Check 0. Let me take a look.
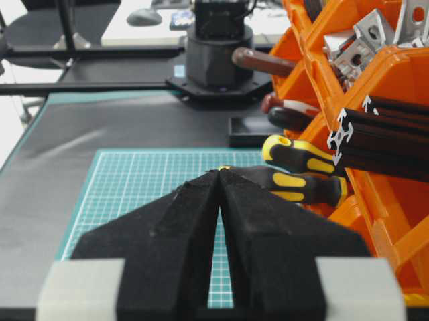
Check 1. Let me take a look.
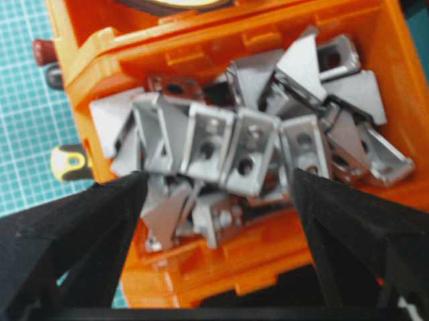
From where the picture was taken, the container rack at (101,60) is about 19.7 cm away.
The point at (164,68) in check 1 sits 21.4 cm from the camera.
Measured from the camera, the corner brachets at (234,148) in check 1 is 20.5 cm away.
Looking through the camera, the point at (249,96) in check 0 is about 74.1 cm away.
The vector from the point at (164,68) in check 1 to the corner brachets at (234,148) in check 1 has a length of 5.3 cm.
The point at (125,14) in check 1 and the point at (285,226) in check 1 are 16.4 cm apart.
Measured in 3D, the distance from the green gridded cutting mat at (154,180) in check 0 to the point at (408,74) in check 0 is 41.4 cm.
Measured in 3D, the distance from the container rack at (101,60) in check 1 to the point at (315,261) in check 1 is 12.9 cm.
